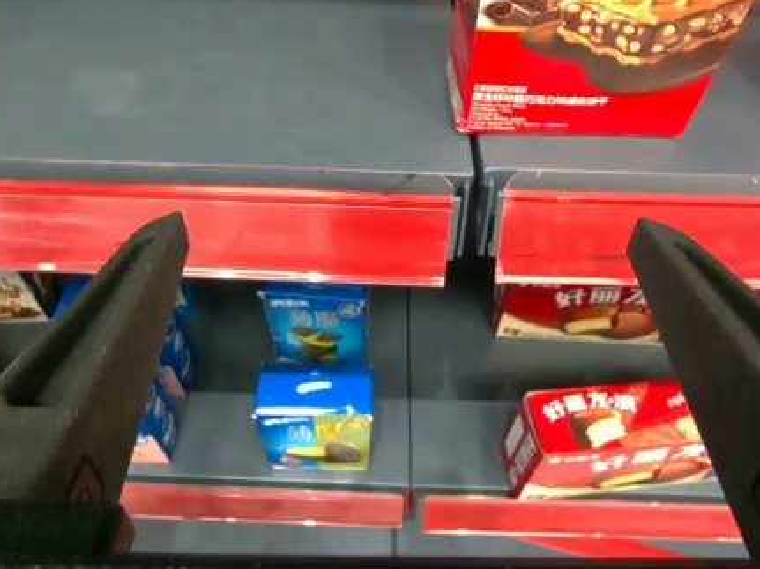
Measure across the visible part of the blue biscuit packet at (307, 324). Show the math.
Physical size ≈ 9.6 cm
Edges: (268, 324), (365, 324)
Size in the image = 365 − 268 = 97 px
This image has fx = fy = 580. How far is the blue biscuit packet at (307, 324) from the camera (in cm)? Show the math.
Depth = focal length × physical size / size in the image = 580 × 9.6 / 97 = 57.4 cm
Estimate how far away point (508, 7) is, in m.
0.206
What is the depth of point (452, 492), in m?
0.548
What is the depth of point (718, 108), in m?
0.266
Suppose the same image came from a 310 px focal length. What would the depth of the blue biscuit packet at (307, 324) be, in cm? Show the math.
Depth = focal length × physical size / size in the image = 310 × 9.6 / 97 = 30.7 cm
